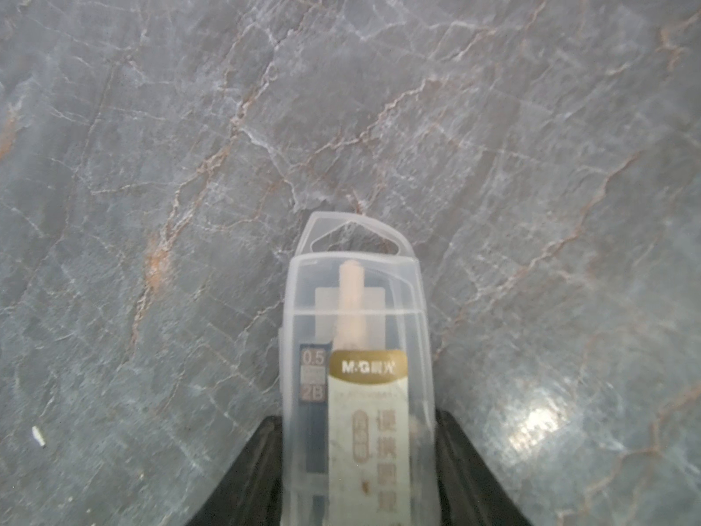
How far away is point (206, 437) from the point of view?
11.2 cm

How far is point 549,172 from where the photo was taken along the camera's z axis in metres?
0.095

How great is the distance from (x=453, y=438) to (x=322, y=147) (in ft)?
0.316

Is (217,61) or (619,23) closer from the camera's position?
(619,23)

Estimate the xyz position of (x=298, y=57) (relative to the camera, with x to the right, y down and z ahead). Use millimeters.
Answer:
(-20, -75, 114)

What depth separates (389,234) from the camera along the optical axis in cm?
10.3

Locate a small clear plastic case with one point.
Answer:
(355, 319)

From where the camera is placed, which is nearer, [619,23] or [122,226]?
[619,23]

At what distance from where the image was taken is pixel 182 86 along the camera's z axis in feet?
0.403

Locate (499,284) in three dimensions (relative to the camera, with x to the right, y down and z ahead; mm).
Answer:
(49, 7, 96)

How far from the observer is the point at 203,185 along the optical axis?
0.388ft

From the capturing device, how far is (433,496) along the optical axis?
0.065 m

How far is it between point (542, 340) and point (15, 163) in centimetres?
22.8

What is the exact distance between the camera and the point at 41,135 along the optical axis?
13.5 centimetres

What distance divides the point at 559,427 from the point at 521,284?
0.042m

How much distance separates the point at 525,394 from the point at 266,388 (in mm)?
88

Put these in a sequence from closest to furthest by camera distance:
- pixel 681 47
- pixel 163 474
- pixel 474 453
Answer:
pixel 474 453, pixel 681 47, pixel 163 474

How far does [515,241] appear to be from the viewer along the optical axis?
9.6 centimetres
